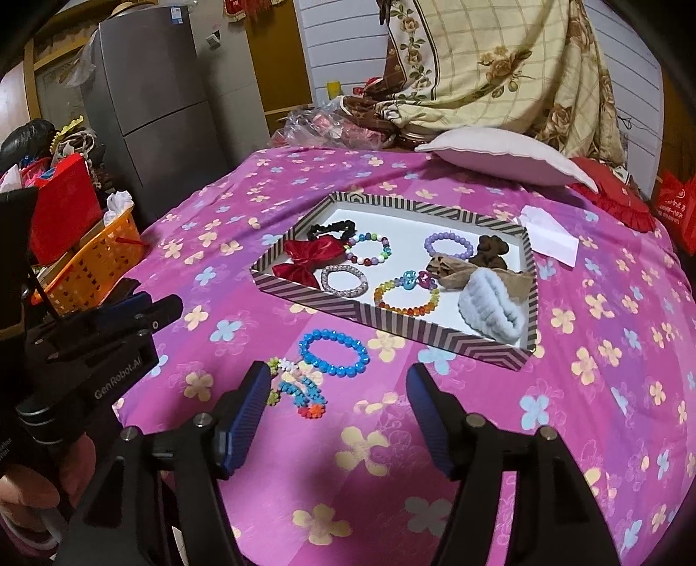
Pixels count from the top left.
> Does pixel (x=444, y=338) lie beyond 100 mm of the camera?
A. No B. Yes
B
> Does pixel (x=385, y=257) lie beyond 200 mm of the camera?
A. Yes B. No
A
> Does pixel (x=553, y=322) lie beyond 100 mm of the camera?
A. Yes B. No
A
